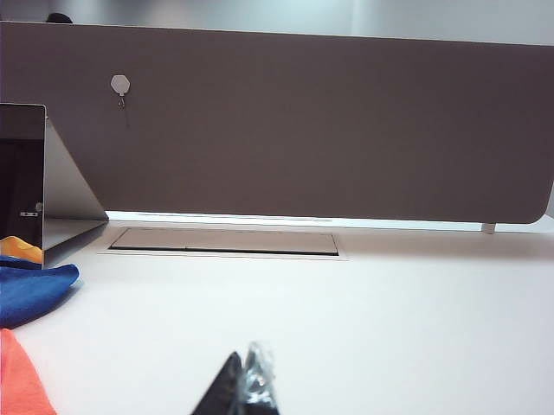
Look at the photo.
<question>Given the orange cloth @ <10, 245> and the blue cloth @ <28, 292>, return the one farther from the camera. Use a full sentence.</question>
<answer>In this photo, of the orange cloth @ <10, 245> and the blue cloth @ <28, 292>, the more distant one is the orange cloth.</answer>
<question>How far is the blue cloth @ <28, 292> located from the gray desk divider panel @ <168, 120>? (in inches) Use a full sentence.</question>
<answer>The 3D distance between the blue cloth @ <28, 292> and the gray desk divider panel @ <168, 120> comes to 13.8 inches.</answer>
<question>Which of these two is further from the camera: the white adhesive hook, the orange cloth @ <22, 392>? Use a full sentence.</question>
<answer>Seen from the camera, of the white adhesive hook and the orange cloth @ <22, 392> the further one is the white adhesive hook.</answer>
